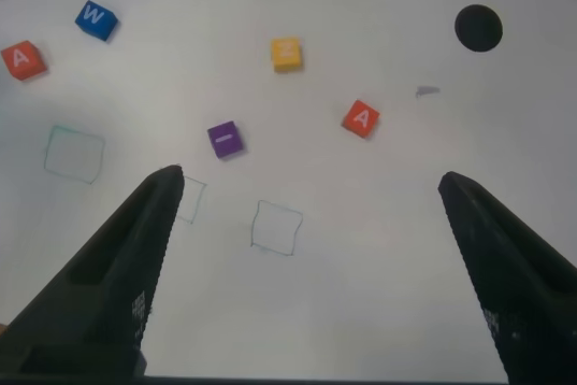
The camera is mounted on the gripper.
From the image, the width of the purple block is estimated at 30 millimetres.
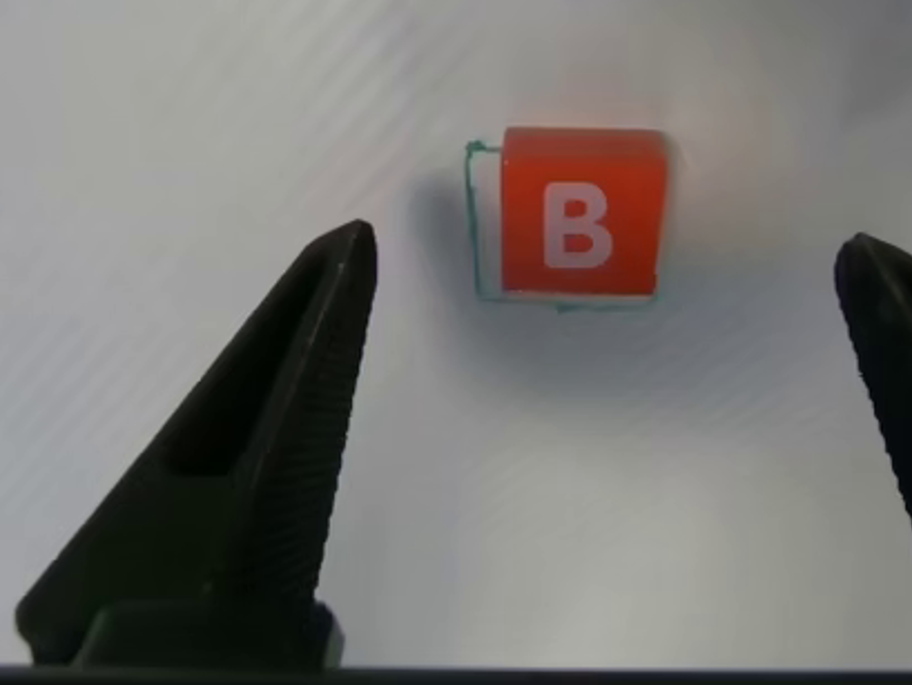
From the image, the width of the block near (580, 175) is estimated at 30 millimetres.
